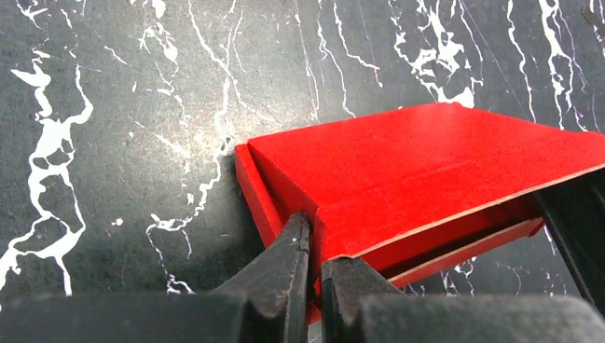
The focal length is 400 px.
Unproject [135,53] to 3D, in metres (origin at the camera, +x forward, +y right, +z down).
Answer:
(0.188, -0.076, -0.054)

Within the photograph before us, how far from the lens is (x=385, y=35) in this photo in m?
0.23

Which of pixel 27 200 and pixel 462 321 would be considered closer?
pixel 462 321

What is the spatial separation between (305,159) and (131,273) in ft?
0.31

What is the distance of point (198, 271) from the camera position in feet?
0.62

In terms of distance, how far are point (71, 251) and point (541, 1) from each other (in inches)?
12.97

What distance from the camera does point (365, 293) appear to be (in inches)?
3.14

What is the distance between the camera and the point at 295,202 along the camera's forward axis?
0.14 m

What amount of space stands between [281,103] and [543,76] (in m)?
0.20

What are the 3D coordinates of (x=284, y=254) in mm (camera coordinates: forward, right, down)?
(104, -4, 21)

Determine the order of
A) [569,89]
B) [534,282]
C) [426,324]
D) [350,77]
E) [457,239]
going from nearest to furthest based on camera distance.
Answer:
[426,324] → [457,239] → [350,77] → [534,282] → [569,89]

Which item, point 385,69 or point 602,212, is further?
point 385,69

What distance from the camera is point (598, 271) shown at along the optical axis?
14.9 cm

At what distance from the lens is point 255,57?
20.7 cm

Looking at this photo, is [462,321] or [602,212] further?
[602,212]

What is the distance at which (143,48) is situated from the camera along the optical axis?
190 mm

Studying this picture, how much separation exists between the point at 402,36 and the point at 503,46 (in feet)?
0.27

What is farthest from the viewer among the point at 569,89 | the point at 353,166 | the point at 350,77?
the point at 569,89

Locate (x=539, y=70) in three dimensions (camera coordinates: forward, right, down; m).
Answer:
(0.275, 0.167, -0.071)

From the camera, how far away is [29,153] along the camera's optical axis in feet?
0.56

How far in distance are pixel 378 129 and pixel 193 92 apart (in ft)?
0.30

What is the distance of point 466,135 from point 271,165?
0.277 feet

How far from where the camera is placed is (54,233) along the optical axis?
0.17 metres
